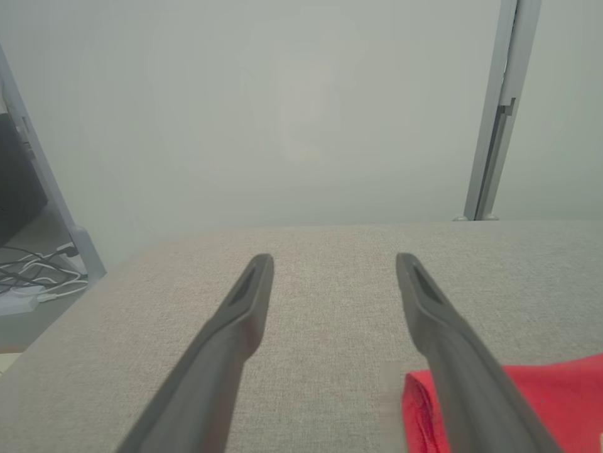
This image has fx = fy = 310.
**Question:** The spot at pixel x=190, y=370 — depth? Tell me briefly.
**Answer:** Close to 6.5 centimetres.

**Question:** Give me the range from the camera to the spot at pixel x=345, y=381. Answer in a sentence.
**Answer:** Its depth is about 20.6 centimetres.

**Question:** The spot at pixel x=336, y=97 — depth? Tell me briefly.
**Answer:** 57.9 centimetres.

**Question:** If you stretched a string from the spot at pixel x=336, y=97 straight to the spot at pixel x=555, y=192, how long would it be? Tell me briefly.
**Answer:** Looks like 53.6 centimetres.

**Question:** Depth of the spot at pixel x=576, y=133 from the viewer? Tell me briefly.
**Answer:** 55.9 centimetres.

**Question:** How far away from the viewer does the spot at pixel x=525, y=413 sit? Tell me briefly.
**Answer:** About 5.0 centimetres from the camera.

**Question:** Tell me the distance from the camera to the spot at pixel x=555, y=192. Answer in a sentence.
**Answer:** That's 62.2 centimetres.

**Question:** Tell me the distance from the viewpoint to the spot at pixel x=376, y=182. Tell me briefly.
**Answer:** 65.0 centimetres, roughly.

